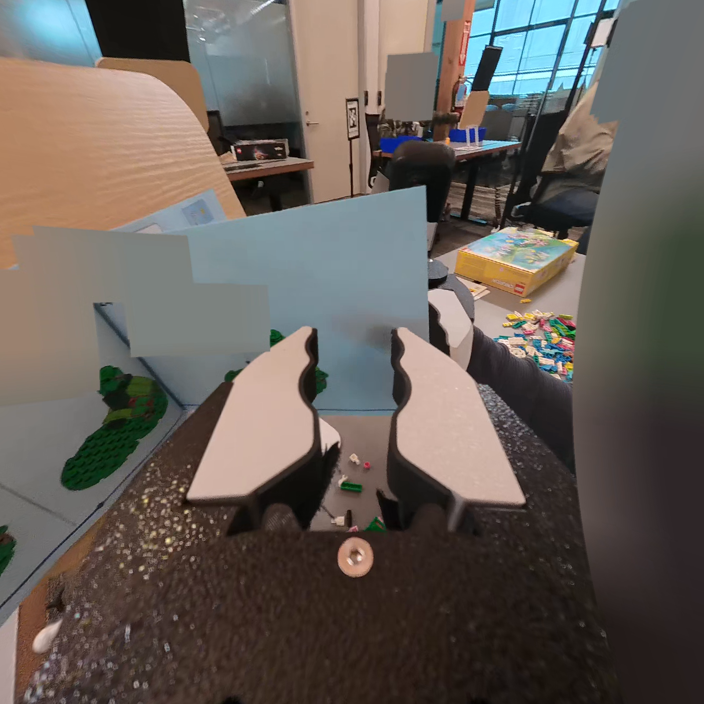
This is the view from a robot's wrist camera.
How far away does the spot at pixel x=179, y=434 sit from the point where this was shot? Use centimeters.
7.5 cm
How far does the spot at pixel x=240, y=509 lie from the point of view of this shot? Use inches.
2.4 in
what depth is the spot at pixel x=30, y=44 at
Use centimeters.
209.1 cm
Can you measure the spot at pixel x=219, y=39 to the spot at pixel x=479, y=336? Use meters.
4.030 m
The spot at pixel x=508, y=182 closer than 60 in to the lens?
no
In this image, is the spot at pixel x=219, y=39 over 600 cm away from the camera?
no
